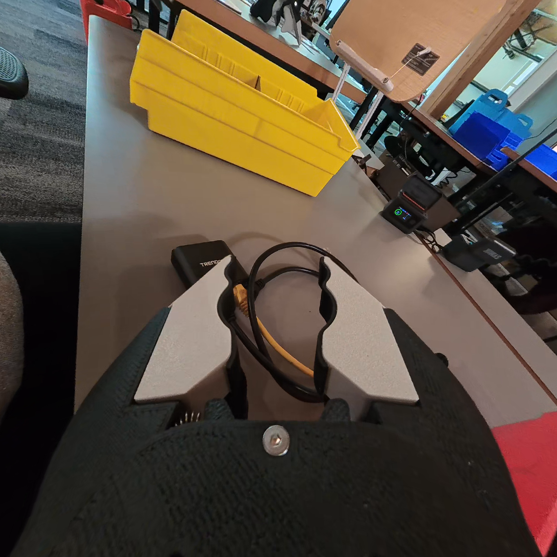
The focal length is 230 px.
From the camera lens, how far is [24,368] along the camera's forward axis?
0.534 feet

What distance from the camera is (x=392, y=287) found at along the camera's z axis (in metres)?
0.357

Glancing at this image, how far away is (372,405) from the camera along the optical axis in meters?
0.062

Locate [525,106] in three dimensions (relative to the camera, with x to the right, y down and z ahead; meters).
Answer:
(2.941, -2.040, 2.779)

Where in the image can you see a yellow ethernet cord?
[271, 337]

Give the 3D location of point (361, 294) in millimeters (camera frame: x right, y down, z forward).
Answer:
(35, 7, 100)

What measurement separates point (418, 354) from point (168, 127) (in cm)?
37.5

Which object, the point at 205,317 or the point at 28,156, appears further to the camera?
the point at 28,156

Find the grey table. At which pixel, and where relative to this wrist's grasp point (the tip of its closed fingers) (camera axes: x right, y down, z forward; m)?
(135,211), offset (-0.140, -0.053, 0.077)

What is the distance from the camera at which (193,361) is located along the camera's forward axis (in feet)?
0.235

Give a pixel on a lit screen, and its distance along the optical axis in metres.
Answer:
(405, 215), 0.480 metres

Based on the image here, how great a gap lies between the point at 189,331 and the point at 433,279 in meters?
0.476

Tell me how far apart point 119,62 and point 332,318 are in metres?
0.554

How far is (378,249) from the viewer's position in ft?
1.342

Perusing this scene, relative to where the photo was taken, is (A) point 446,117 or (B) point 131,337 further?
(A) point 446,117

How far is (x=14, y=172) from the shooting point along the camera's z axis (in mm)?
899

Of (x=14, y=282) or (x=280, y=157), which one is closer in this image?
(x=14, y=282)

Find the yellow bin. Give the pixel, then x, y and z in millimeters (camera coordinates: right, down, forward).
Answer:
[241,126], at (-49, -201, 309)

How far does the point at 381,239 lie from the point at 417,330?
0.187 meters

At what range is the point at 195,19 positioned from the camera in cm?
36.4

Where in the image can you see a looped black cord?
(262, 268)

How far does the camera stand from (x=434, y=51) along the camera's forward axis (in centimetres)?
49.5

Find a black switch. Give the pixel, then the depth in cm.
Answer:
(200, 259), 20.2 cm
